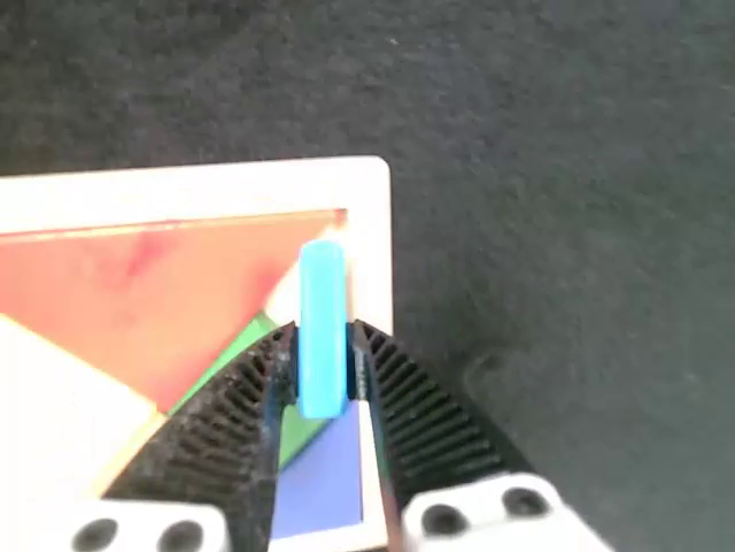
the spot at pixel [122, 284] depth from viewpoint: 12.8 cm
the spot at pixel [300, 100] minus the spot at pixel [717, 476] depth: -9.3 cm
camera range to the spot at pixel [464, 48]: 13.9 cm
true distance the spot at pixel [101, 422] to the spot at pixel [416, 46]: 12.9 cm
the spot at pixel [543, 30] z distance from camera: 14.3 cm
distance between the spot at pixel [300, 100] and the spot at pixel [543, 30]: 7.0 cm
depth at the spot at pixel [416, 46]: 13.5 cm
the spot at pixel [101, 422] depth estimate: 13.9 cm
